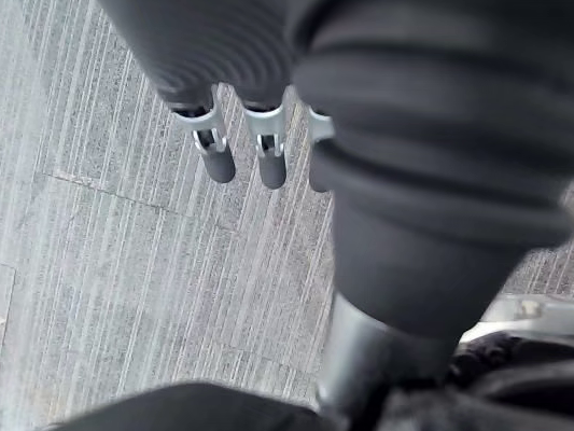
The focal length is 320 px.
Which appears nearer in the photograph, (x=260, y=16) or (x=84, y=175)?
(x=260, y=16)

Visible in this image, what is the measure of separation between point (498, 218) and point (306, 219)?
483 mm

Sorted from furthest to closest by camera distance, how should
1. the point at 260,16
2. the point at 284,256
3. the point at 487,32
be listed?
the point at 284,256 → the point at 260,16 → the point at 487,32

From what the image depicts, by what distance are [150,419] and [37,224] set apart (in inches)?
27.18

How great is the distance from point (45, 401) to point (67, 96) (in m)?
0.56

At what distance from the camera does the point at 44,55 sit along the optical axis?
59.3 centimetres

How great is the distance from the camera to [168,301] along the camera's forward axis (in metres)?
0.58

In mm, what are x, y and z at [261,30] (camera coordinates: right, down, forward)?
(-6, -43, 79)

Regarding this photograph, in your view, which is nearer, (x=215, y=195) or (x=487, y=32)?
(x=487, y=32)

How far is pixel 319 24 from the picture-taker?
54 mm

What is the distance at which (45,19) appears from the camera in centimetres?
58.8

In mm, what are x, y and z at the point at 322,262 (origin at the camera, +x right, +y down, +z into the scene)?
(61, 77, 534)

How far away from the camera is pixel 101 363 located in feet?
2.03

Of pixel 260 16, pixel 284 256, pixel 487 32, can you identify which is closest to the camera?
pixel 487 32

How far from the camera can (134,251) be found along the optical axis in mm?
588

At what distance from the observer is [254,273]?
1.820 feet

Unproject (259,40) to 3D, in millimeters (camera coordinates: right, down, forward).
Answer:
(-6, -43, 82)

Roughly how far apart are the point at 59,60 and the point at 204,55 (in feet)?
2.12

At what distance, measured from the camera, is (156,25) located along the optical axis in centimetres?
8.0

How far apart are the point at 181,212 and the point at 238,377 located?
30.3cm

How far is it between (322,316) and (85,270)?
0.42 metres

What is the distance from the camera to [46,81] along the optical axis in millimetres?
595

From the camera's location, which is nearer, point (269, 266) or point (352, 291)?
point (352, 291)
